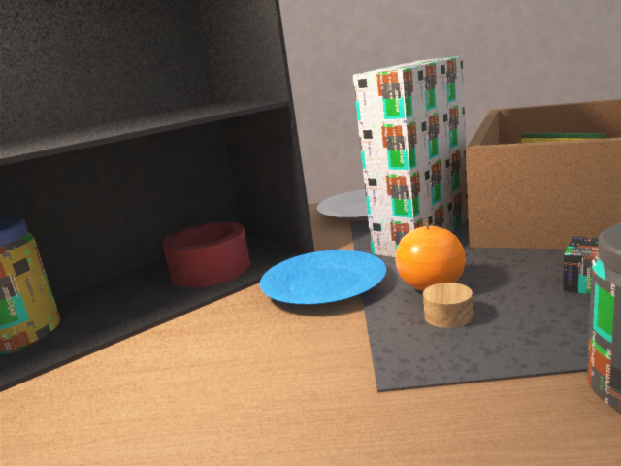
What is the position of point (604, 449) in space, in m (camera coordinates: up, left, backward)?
(-0.131, -0.177, -0.314)

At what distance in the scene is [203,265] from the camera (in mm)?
610

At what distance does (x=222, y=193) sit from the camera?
2.517 feet

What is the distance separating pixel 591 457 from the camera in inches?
12.21

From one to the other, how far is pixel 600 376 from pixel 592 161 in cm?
28.7

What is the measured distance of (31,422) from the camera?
41.9 centimetres

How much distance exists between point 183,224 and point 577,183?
0.501 m

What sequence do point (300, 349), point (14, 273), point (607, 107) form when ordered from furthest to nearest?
point (607, 107)
point (14, 273)
point (300, 349)

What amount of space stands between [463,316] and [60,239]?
483 millimetres

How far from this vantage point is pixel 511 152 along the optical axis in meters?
0.575

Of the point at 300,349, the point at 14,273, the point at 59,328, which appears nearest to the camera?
the point at 300,349

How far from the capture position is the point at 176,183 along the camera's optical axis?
72.1cm

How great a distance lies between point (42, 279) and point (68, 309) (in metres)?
0.081

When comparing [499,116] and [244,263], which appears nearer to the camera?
[244,263]

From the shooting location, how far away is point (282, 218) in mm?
691

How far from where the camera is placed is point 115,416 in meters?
0.413

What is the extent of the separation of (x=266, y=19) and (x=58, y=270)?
1.289 feet

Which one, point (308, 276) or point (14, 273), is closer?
point (14, 273)

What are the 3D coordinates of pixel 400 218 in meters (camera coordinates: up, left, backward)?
(0.016, -0.104, -0.606)

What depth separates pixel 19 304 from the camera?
0.516m

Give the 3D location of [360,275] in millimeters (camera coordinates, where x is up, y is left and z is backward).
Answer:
(-47, -56, -583)

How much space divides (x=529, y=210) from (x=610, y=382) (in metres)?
0.289

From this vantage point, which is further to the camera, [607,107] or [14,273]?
[607,107]
